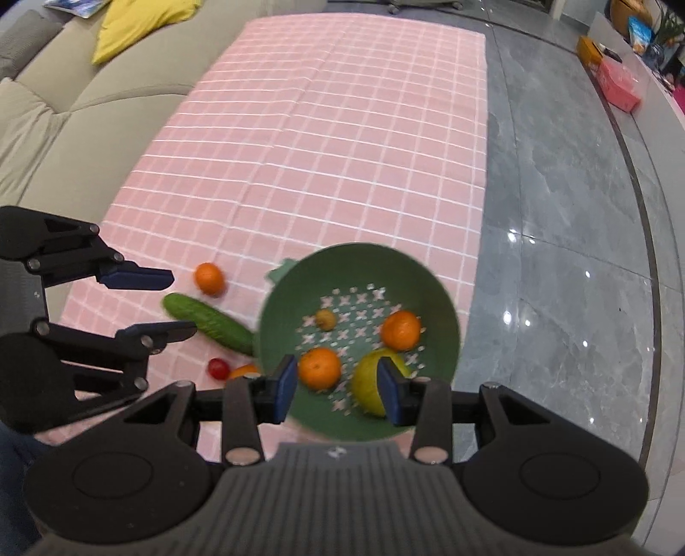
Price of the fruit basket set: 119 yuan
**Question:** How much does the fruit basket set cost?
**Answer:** 119 yuan

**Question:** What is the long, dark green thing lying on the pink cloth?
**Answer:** It looks like a cucumber.

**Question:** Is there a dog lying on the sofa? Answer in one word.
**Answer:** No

**Question:** Which of these two is further from the camera: the cucumber located at 210,322, the yellow-green pear-like fruit located at 367,380?
**Answer:** The more distant is the cucumber.

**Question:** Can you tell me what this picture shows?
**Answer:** Black grippers reach over a pink checked cloth where fruit and vegetables lie in and around a green strainer, with a pale sofa and a shiny grey floor nearby.

